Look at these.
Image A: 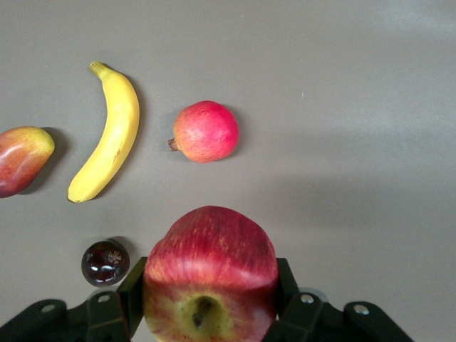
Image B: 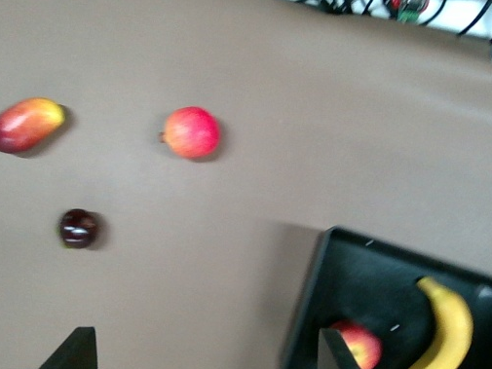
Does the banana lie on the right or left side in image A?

Left.

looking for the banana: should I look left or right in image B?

Right.

